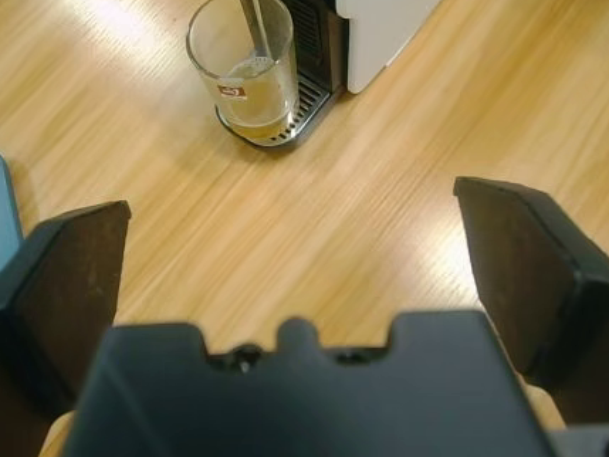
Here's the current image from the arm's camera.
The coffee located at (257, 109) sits thirty-one centimetres from the camera.
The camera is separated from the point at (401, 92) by thirty-eight centimetres.
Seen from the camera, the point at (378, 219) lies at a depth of thirty-five centimetres.
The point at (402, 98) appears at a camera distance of thirty-eight centimetres.
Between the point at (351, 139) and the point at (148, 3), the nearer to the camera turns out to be the point at (351, 139).
